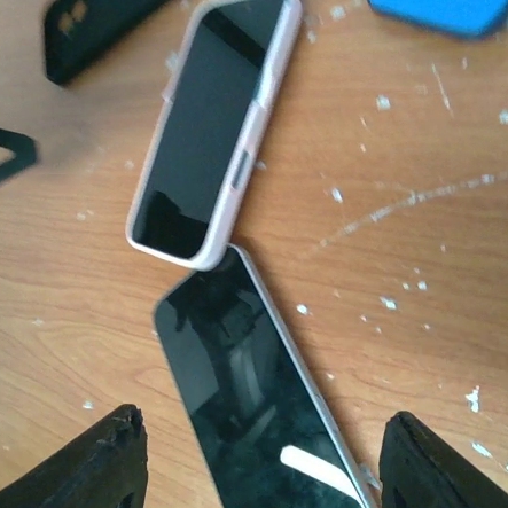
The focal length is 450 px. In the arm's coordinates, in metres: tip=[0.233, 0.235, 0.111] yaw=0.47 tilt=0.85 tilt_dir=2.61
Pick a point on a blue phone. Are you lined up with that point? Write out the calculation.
Blue phone: at (462, 17)
Where the gripper would land if it went straight down: (402, 397)
Gap right in the picture ≈ 0.038 m
Gap up in the picture ≈ 0.146 m
Picture right, in the arm's axes = (cos(yaw), sin(yaw)) = (cos(0.47), sin(0.47)) = (0.892, 0.453)
Picture up, in the arm's axes = (-sin(yaw), cos(yaw)) = (-0.453, 0.892)
Move = gap right × picture right + gap up × picture up = 0.038 × (0.892, 0.453) + 0.146 × (-0.453, 0.892) = (-0.032, 0.147) m
Target = tip + move = (0.233, 0.235) + (-0.032, 0.147) = (0.201, 0.382) m
Distance to move = √((-0.032)² + 0.147²) = 0.150 m
Lined up (within 0.02 m)? 0.150 ≥ 0.02, so no
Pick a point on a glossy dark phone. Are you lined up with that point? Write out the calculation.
Glossy dark phone: at (276, 461)
Where the gripper would land if it went straight down: (402, 397)
Gap right in the picture ≈ -0.055 m
Gap up in the picture ≈ -0.029 m
Picture right, in the arm's axes = (cos(yaw), sin(yaw)) = (cos(0.47), sin(0.47)) = (0.892, 0.453)
Picture up, in the arm's axes = (-sin(yaw), cos(yaw)) = (-0.453, 0.892)
Move = gap right × picture right + gap up × picture up = -0.055 × (0.892, 0.453) + (-0.029) × (-0.453, 0.892) = (-0.036, -0.051) m
Target = tip + move = (0.233, 0.235) + (-0.036, -0.051) = (0.197, 0.184) m
Distance to move = √((-0.036)² + (-0.051)²) = 0.062 m
Lined up (within 0.02 m)? 0.062 ≥ 0.02, so no
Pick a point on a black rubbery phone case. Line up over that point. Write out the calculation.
Black rubbery phone case: at (83, 29)
Where the gripper would land if it went straight down: (402, 397)
Gap right in the picture ≈ -0.219 m
Gap up in the picture ≈ 0.264 m
Picture right, in the arm's axes = (cos(yaw), sin(yaw)) = (cos(0.47), sin(0.47)) = (0.892, 0.453)
Picture up, in the arm's axes = (-sin(yaw), cos(yaw)) = (-0.453, 0.892)
Move = gap right × picture right + gap up × picture up = -0.219 × (0.892, 0.453) + 0.264 × (-0.453, 0.892) = (-0.315, 0.136) m
Target = tip + move = (0.233, 0.235) + (-0.315, 0.136) = (-0.082, 0.371) m
Distance to move = √((-0.315)² + 0.136²) = 0.343 m
Lined up already (within 0.02 m)? 0.343 ≥ 0.02, so no
